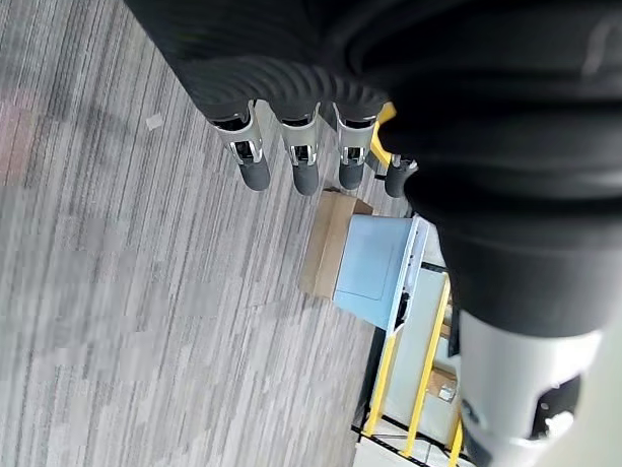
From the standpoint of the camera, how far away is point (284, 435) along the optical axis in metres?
1.432

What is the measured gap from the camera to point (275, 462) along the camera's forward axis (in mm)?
1420

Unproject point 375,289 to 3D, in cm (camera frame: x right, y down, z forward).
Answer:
(22.1, 19.2, 106.1)

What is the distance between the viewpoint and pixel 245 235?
0.898 m

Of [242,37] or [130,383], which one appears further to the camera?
[130,383]

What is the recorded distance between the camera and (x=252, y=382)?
1097 millimetres

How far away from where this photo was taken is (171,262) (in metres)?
0.723

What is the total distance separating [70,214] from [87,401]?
0.379 meters

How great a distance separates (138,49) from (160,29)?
0.607 meters

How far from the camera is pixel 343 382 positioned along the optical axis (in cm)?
197.8

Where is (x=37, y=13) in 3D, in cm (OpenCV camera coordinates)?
(-36.5, -29.3, 44.7)

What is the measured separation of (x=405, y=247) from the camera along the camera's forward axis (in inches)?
40.48

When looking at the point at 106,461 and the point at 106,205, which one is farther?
the point at 106,461

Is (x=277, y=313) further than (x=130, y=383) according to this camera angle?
Yes

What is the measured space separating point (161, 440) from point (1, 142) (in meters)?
0.755

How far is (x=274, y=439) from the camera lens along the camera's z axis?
1347mm

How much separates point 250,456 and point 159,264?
0.962m

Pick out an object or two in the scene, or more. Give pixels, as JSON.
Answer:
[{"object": "box", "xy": [374, 267]}]
